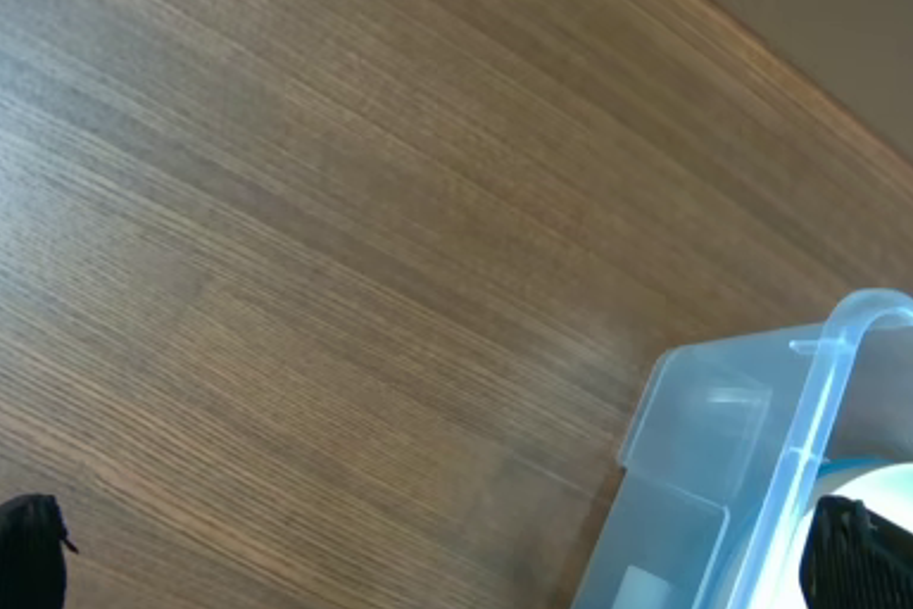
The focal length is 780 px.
sideways move to the container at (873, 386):
0.190 m right
the container approach-axis distance ahead of gripper:
0.207 m
